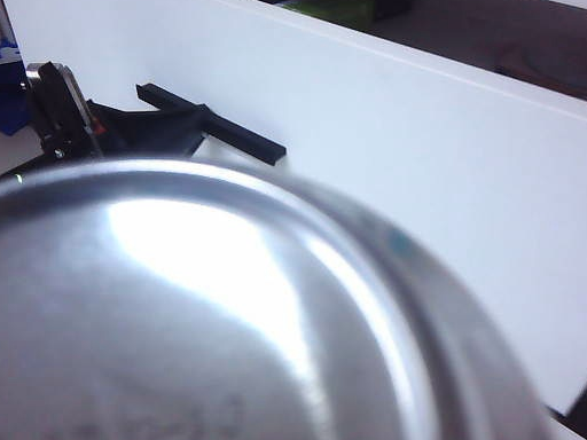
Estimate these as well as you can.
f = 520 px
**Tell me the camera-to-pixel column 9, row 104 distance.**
roughly 2382 millimetres

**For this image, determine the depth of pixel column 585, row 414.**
roughly 483 millimetres

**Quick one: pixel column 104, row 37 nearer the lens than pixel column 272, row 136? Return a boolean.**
false

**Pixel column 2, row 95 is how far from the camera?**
roughly 2417 millimetres

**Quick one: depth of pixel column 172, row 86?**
roughly 414 millimetres

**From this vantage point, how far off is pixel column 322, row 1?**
roughly 560 millimetres

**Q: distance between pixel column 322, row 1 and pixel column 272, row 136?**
roughly 268 millimetres

